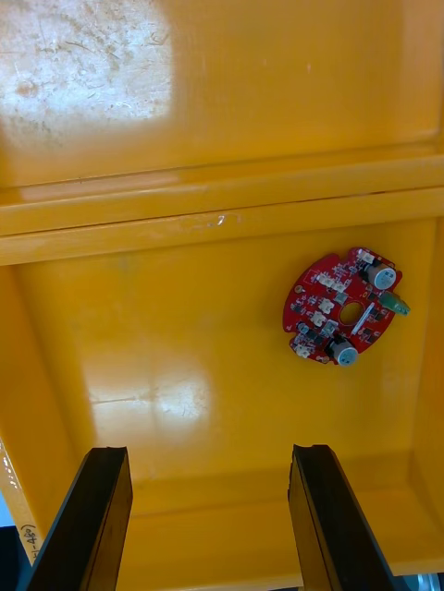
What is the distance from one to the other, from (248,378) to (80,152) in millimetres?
204

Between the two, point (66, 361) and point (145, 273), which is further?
point (66, 361)

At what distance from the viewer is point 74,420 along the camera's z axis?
0.302 metres

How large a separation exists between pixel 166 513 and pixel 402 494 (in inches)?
8.76

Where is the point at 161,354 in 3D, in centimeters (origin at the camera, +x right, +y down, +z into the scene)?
(-4.0, 5.2, 28.1)

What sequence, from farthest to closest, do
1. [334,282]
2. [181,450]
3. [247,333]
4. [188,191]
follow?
[181,450], [247,333], [334,282], [188,191]

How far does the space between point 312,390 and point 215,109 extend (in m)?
0.224

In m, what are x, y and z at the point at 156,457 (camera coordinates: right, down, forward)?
(-0.050, 0.151, 0.319)

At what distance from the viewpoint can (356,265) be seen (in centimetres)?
25.0

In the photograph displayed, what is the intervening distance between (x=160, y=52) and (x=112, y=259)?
133 millimetres

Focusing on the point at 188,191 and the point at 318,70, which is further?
the point at 318,70

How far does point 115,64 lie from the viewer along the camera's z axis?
0.213 meters

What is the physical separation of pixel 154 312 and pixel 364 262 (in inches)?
6.02

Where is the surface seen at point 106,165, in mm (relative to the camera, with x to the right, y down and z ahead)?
(-68, -78, 233)

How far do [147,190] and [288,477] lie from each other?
11.42 inches

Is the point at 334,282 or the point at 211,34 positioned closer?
the point at 211,34

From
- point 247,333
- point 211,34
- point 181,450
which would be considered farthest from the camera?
point 181,450

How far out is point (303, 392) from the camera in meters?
0.300

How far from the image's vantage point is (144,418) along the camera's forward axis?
30.3cm

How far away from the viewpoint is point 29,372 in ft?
0.857

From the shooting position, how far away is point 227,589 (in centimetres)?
28.5

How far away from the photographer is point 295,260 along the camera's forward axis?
259 mm

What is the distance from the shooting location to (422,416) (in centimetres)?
30.7
